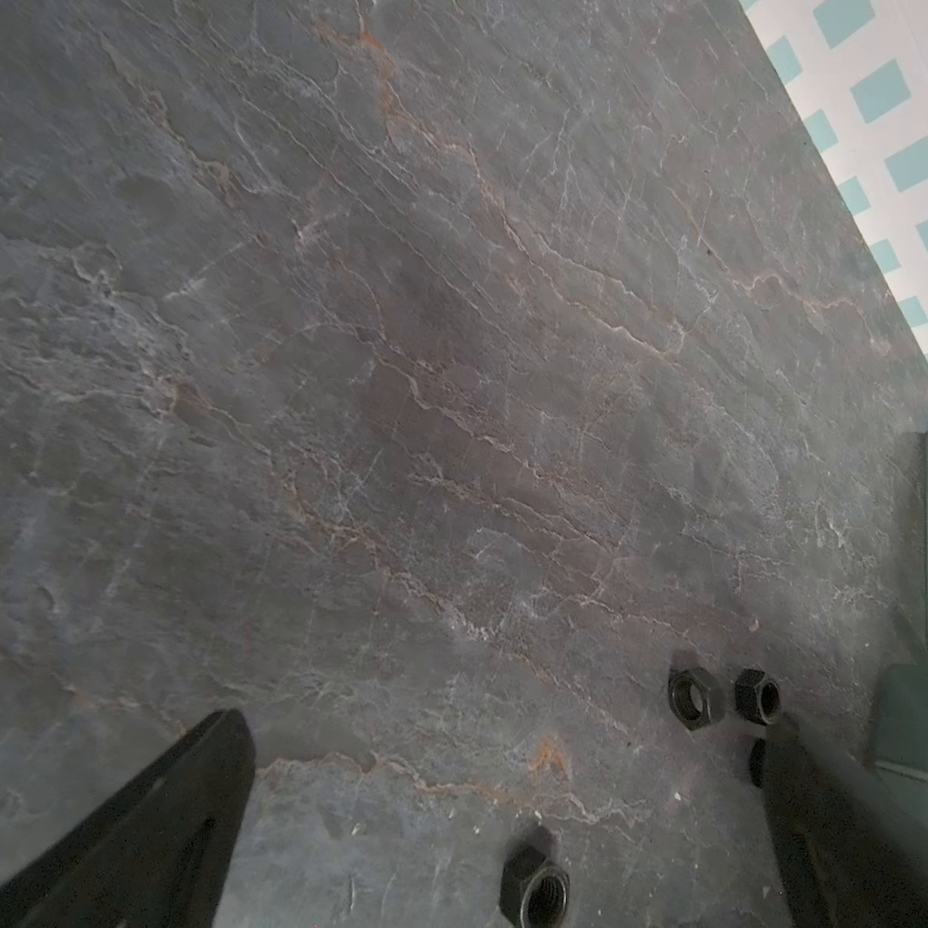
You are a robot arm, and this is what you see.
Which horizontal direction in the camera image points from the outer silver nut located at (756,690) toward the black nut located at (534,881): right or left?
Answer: Left
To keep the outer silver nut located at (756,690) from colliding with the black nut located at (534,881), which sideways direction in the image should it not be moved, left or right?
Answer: Left
